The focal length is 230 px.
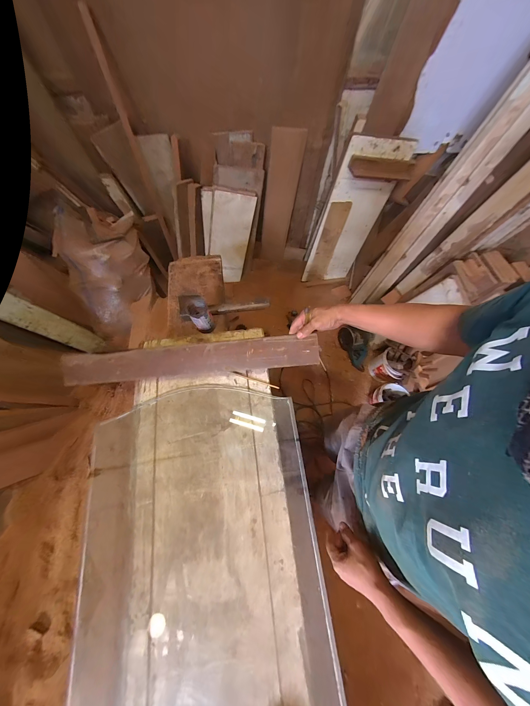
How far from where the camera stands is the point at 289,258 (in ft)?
6.070

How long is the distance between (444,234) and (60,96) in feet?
6.157

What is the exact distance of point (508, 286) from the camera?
1.066 meters

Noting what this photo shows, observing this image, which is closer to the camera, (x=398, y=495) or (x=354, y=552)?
(x=398, y=495)

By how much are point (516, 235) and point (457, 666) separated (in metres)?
1.674

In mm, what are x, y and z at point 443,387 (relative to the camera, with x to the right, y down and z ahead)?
(226, 43, 291)

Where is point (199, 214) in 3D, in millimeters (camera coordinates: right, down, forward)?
(-360, -763, 1268)

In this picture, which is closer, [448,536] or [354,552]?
[448,536]

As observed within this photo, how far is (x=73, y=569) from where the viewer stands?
2.350 feet

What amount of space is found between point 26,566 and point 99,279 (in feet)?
3.333

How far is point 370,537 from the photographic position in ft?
1.605

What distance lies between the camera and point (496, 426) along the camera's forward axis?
20.4cm

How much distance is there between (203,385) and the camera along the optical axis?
0.684m

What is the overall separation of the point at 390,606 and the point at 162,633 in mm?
481

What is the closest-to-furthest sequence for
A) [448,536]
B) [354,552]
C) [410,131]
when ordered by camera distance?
[448,536]
[354,552]
[410,131]

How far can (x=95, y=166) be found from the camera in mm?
1112

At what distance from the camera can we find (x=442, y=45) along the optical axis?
91.2 centimetres

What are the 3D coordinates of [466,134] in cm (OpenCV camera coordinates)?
(103.4, -112.2, 118.0)

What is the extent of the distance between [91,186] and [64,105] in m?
0.292

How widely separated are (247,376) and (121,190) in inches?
49.33

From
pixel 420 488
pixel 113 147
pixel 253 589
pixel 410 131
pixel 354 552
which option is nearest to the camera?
pixel 420 488

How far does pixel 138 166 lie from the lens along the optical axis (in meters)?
1.123

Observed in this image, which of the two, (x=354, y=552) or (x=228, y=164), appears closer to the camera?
(x=354, y=552)
